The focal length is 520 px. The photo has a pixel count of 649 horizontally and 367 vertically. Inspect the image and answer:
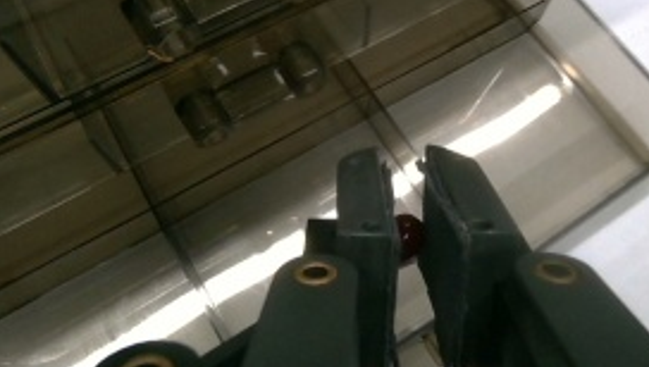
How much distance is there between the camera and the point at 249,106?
4.72 inches

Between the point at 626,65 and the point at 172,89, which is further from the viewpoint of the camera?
the point at 626,65

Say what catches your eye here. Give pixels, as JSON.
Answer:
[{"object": "red bead", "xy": [409, 234]}]

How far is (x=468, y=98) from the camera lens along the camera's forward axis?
17.9cm

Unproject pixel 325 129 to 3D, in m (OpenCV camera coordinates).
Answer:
(0.001, -0.018, 0.172)

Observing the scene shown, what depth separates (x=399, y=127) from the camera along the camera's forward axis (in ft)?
0.57

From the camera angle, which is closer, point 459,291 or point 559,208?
point 459,291

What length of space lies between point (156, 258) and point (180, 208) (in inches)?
0.64

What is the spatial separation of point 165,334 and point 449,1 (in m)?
0.12

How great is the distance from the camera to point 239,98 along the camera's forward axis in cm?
11.9

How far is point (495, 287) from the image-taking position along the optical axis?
0.07 m

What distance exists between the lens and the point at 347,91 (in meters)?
0.17

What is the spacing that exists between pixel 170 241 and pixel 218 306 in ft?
0.08

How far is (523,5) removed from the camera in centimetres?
18.1

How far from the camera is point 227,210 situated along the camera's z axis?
164mm

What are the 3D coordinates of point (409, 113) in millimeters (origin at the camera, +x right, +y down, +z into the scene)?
(29, -24, 177)

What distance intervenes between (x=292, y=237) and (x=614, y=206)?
0.11 metres

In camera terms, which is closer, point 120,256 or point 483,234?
point 483,234
